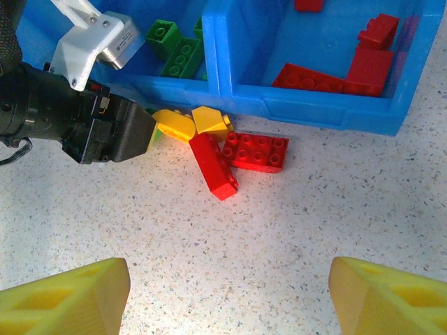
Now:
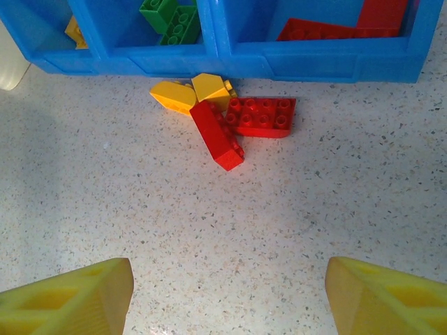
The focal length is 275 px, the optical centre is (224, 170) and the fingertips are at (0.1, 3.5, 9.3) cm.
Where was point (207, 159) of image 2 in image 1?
[202, 188]
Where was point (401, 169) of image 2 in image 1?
[380, 212]
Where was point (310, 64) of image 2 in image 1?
[304, 110]
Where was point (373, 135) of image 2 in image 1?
[356, 178]
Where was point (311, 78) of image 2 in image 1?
[304, 122]
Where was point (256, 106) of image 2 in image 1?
[252, 142]
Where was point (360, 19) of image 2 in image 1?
[349, 73]
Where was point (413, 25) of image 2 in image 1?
[395, 89]
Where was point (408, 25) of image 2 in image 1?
[390, 85]
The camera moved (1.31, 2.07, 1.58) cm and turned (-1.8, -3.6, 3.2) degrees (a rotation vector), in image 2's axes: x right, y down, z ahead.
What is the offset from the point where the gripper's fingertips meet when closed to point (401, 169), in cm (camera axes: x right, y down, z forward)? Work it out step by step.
Same point in image 1: (380, 212)
Lens distortion: small
Without the rotation = (380, 212) rotated by (1.8, 3.6, -3.2) degrees = (405, 195)
Shift in y = 195 − 169 = 26 px
Pixels from centre = 195 − 170 = 25 px
Depth = (focal length × move down − pixels from centre × move ahead) / shift = (275 × 2.07 − 25 × 1.58) / 26 = (569.25 − 39.5) / 26 = 529.75 / 26 = 20.4 cm
Right of the camera ≈ 13.4 cm
Down from the camera ≈ 0.0 cm
From the fingertips = (right, down, depth) − fingertips = (13.4, 0.0, 20.4) − (0.1, 3.5, 9.3) = (13.3, -3.5, 11.1) cm
Between the fingers? no
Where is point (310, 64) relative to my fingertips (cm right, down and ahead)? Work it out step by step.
Same point in image 1: (304, 110)
Lens distortion: small
Without the rotation = (304, 110) rotated by (1.8, 3.6, -3.2) degrees = (320, 95)
Shift in y = 95 − 64 = 31 px
Pixels from centre = 95 − 170 = -75 px
Depth = (focal length × move down − pixels from centre × move ahead) / shift = (275 × 2.07 − (-75) × 1.58) / 31 = (569.25 − (-118.5)) / 31 = 687.75 / 31 = 22.2 cm
Right of the camera = (x − centre x) × depth / focal length = (310 − 224) × 22.2 / 275 = 6.9 cm
Down from the camera = (y − centre y) × depth / focal length = (64 − 170) × 22.2 / 275 = -8.6 cm
From the fingertips = (right, down, depth) − fingertips = (6.9, -8.6, 22.2) − (0.1, 3.5, 9.3) = (6.8, -12.1, 12.9) cm
Between the fingers? no
